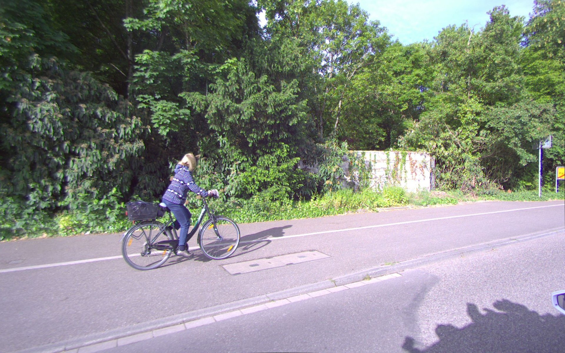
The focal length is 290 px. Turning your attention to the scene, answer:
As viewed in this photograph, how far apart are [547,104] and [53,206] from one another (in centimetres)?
2246

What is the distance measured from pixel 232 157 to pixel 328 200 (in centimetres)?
367

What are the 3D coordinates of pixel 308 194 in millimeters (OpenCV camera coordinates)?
(958, 586, 11425)

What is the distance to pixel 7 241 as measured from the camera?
222 inches

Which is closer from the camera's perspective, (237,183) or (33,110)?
(33,110)

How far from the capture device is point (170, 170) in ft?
14.6

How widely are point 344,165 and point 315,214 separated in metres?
9.10

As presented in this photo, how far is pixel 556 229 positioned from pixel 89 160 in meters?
11.6

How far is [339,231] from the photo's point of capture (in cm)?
689

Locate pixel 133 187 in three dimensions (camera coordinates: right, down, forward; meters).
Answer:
(-5.29, 0.29, 10.15)

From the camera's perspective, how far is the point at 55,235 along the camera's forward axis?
6.07 metres

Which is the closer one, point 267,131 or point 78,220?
point 78,220

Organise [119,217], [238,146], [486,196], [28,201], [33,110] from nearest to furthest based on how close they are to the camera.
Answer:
[119,217] → [33,110] → [28,201] → [238,146] → [486,196]

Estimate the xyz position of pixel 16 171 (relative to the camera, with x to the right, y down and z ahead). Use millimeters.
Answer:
(-6238, -159, 6741)

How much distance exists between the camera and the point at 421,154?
18.7m

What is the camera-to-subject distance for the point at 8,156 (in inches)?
281

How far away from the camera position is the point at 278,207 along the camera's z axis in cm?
872

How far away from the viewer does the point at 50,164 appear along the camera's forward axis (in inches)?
264

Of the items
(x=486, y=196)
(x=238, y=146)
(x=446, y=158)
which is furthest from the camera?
(x=446, y=158)

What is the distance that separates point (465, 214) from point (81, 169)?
434 inches

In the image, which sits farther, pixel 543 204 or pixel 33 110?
pixel 543 204

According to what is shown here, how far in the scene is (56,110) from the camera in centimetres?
648

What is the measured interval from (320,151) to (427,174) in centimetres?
1175
